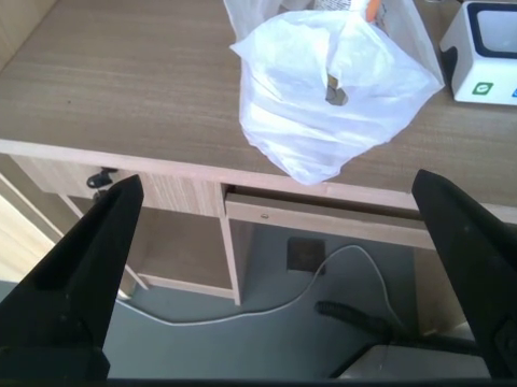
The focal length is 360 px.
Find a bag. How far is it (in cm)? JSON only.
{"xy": [313, 124], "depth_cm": 31.7}
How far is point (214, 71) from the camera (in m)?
0.451
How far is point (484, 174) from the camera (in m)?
0.366
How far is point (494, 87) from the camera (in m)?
0.395
